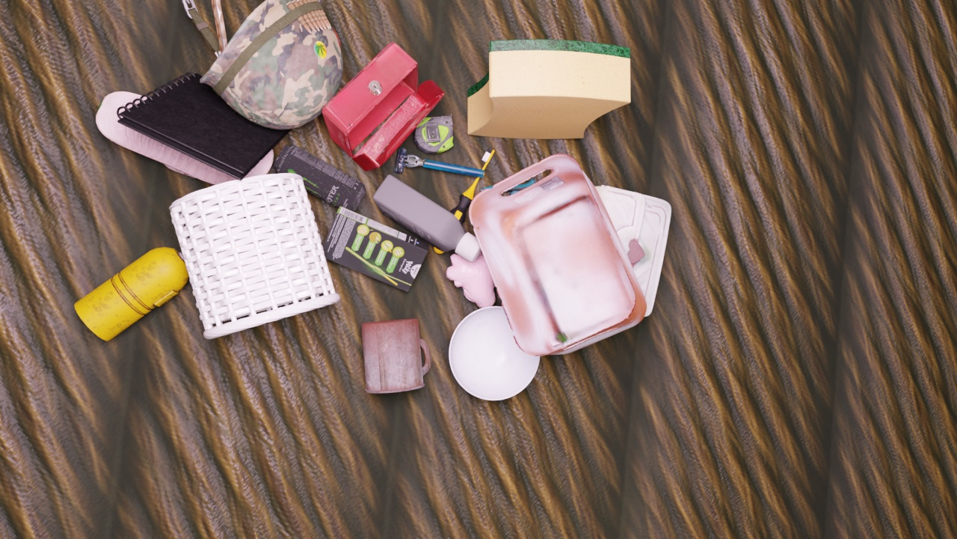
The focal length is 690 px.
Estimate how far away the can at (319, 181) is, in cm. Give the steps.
Opposite edges: (278, 154), (360, 202)
Real span ~ 14.6 cm
Span in pixels = sqrt((360 - 278)**2 + (202 - 154)**2) = 95 px
Distance = focal length * real span / span in pixels = 690 * 14.6 / 95 = 106.0 cm
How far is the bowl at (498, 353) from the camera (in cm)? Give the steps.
Opposite edges: (462, 320), (518, 394)
Real span ~ 14.7 cm
Span in pixels = sqrt((518 - 462)**2 + (394 - 320)**2) = 93 px
Distance = focal length * real span / span in pixels = 690 * 14.7 / 93 = 109.1 cm
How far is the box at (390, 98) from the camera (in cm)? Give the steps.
Opposite edges: (335, 143), (416, 62)
Real span ~ 17.4 cm
Span in pixels = sqrt((416 - 335)**2 + (143 - 62)**2) = 115 px
Distance = focal length * real span / span in pixels = 690 * 17.4 / 115 = 104.4 cm
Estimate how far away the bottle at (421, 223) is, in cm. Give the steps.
Opposite edges: (377, 188), (479, 254)
Real span ~ 18.5 cm
Span in pixels = sqrt((479 - 377)**2 + (254 - 188)**2) = 121 px
Distance = focal length * real span / span in pixels = 690 * 18.5 / 121 = 105.5 cm
